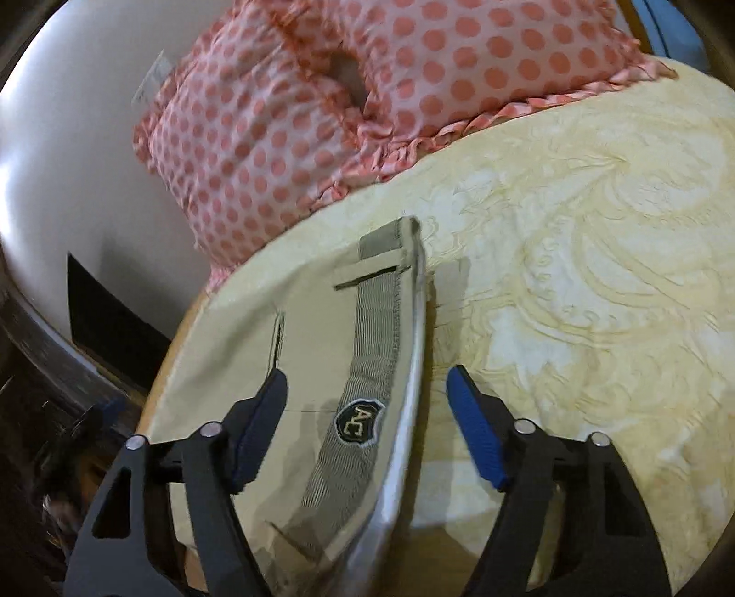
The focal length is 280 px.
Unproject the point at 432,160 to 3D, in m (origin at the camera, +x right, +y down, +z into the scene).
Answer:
(0.073, -0.155, 0.283)

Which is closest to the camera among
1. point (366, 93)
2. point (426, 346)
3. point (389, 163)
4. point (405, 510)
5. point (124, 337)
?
point (405, 510)

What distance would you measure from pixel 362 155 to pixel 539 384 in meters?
0.362

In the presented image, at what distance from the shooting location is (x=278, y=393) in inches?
3.97

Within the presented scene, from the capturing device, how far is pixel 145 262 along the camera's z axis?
2.558 ft

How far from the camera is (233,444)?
0.216 feet

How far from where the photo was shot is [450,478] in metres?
0.094

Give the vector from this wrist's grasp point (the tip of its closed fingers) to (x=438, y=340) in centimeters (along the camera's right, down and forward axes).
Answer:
(3.6, -1.6, 1.2)

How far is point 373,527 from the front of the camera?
71 millimetres

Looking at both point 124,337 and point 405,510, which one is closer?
point 405,510

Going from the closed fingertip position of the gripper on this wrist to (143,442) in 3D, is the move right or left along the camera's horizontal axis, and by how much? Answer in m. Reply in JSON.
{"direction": "left", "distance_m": 0.069}

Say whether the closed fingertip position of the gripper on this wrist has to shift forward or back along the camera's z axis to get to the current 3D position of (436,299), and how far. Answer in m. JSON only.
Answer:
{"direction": "forward", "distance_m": 0.030}

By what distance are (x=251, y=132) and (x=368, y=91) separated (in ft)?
0.642

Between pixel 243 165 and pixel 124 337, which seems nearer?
pixel 243 165

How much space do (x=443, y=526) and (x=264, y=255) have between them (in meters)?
0.448

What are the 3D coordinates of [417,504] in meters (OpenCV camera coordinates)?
(0.021, 0.085, 0.094)

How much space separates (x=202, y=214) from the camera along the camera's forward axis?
474 millimetres

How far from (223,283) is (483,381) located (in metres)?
0.560

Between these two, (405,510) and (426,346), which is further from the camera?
(426,346)

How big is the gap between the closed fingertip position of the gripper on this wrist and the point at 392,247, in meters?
0.068

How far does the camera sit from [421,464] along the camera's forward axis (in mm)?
106

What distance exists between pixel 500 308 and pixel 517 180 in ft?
0.377

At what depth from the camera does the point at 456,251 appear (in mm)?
171

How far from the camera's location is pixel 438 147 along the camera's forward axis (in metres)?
0.297

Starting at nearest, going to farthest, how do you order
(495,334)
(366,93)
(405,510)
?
(405,510)
(495,334)
(366,93)

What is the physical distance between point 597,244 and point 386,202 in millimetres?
213

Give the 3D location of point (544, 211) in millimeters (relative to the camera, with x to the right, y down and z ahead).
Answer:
(110, -54, 144)
